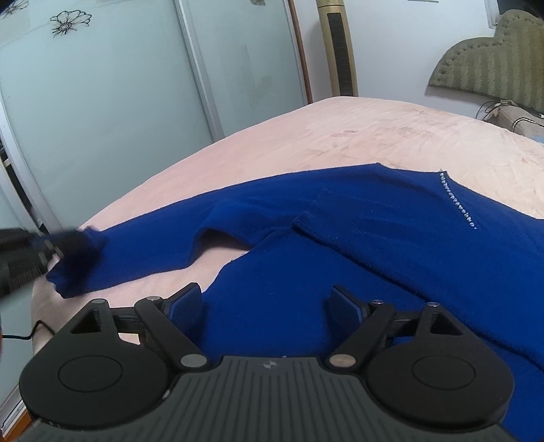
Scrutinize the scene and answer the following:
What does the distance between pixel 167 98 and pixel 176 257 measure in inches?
29.90

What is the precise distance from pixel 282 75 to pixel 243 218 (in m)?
1.258

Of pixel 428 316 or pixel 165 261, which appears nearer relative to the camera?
pixel 428 316

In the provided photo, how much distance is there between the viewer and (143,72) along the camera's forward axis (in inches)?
25.71

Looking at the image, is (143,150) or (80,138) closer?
(80,138)

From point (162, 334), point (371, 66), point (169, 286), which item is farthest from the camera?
point (371, 66)

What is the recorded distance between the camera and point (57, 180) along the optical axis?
1.787 feet

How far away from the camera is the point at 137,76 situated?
0.642 m

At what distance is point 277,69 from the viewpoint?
1.158 m

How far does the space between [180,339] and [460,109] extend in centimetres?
153.3

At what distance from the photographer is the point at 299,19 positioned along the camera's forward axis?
3.663 ft

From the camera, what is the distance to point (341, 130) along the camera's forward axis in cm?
48.4

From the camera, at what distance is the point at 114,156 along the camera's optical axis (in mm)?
679

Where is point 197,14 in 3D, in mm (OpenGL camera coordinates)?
(-268, 804, -680)

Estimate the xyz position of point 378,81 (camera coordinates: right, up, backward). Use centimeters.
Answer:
(61.9, 81.5, -115.4)

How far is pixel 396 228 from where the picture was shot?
0.209 metres

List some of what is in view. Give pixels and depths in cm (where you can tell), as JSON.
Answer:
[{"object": "black cable", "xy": [16, 337]}, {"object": "tall gold tower fan", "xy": [338, 47], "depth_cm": 93.9}, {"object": "blue knit sweater", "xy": [357, 238]}, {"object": "green padded headboard", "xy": [490, 64]}, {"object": "pink bed", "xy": [340, 135], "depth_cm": 46.6}, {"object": "pillow", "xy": [513, 117]}]

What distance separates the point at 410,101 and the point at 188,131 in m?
1.161
